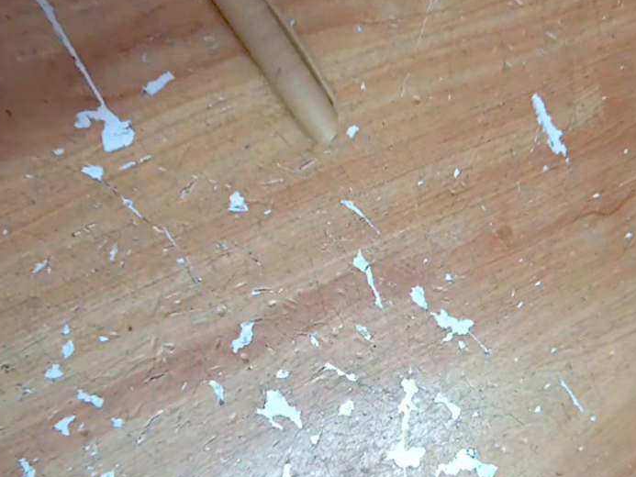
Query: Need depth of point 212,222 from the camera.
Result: 0.22 m
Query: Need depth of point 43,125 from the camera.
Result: 0.20 m
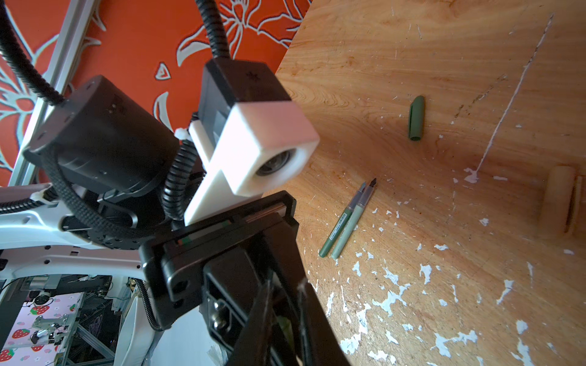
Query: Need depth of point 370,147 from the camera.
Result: 0.32 m
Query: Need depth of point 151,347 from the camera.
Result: 0.67 m
